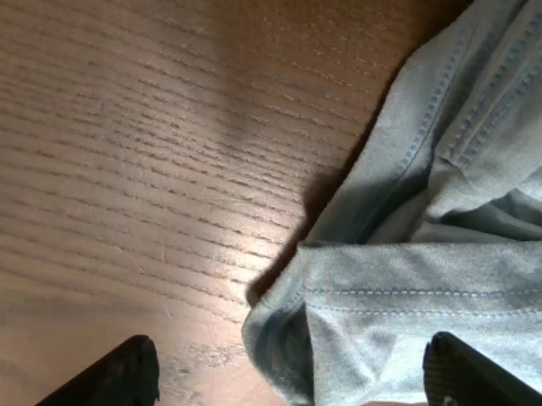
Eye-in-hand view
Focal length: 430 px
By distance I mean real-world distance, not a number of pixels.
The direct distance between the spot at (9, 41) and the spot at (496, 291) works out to 0.169 m.
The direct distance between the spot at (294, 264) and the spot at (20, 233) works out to 0.099 m.
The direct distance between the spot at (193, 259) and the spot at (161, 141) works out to 0.046 m.
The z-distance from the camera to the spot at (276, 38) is 0.126 m.
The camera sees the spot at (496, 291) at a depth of 0.137 m.
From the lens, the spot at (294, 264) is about 0.155 m away.
